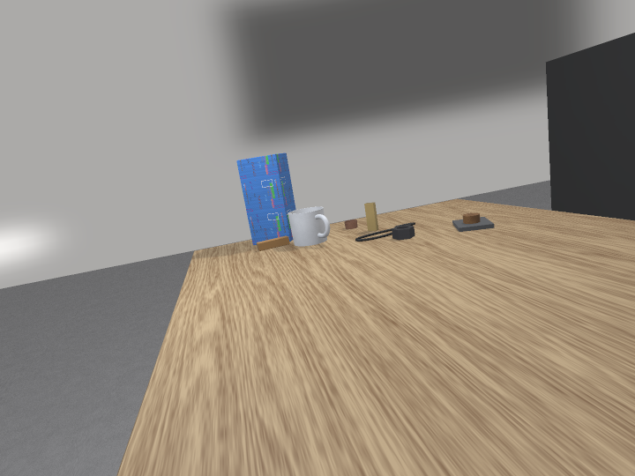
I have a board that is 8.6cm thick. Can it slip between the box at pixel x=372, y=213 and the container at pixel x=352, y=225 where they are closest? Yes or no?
No.
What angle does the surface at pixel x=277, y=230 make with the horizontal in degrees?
90 deg.
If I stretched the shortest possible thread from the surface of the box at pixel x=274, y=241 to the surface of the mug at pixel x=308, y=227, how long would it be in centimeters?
1.1cm.
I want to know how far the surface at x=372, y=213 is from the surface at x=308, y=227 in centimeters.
15.3cm.
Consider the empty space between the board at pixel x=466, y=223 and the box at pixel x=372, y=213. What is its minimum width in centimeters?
16.2cm.
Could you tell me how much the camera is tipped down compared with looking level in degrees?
12 deg.
